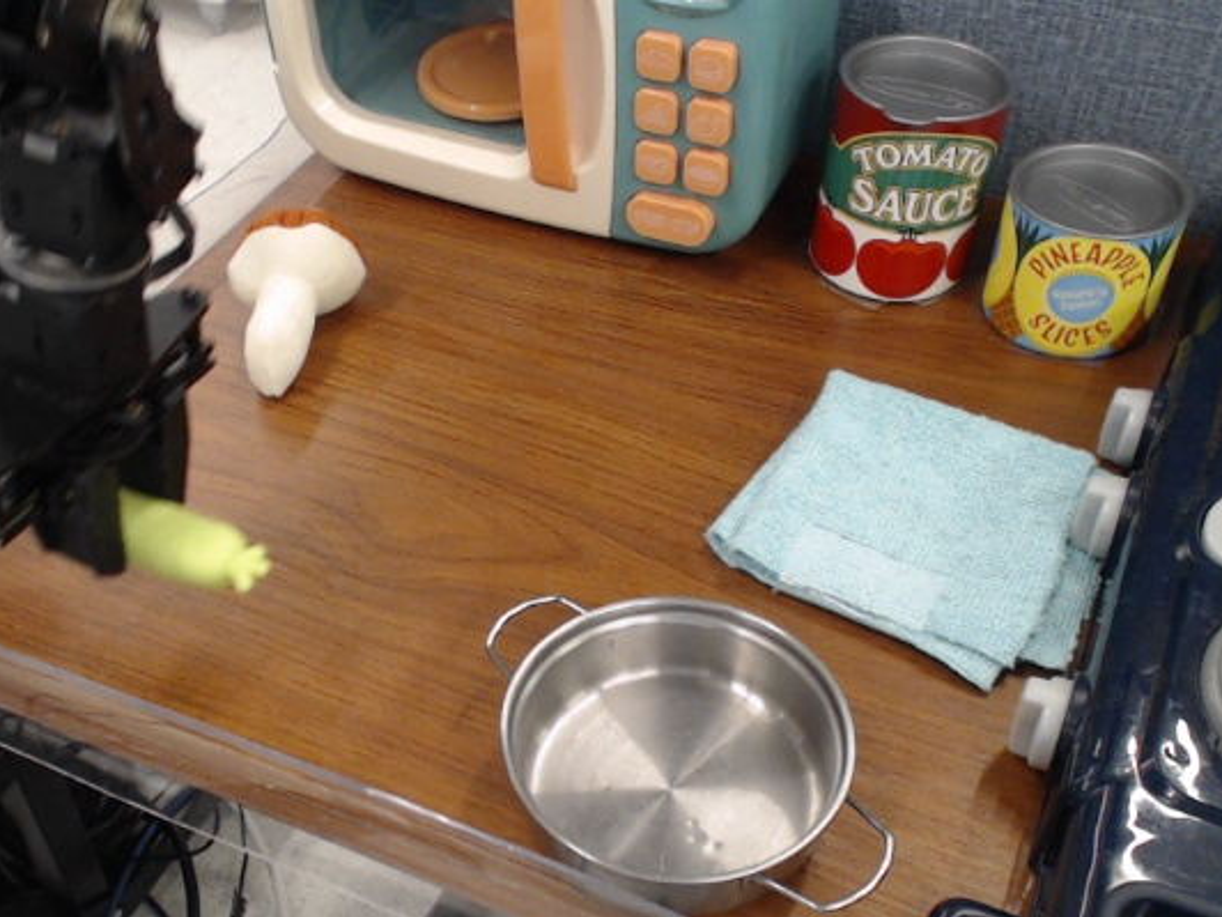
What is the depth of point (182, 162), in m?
0.373
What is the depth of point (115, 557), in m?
0.432
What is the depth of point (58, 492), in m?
0.401
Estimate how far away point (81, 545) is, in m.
0.430
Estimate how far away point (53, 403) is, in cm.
39.2
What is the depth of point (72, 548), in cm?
43.3
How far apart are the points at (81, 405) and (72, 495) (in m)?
0.026
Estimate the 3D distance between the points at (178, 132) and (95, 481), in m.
0.102
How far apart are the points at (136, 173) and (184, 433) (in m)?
0.108
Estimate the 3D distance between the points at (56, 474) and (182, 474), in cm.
5.6
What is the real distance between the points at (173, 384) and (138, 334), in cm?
3.2
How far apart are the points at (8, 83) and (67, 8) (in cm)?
7.2
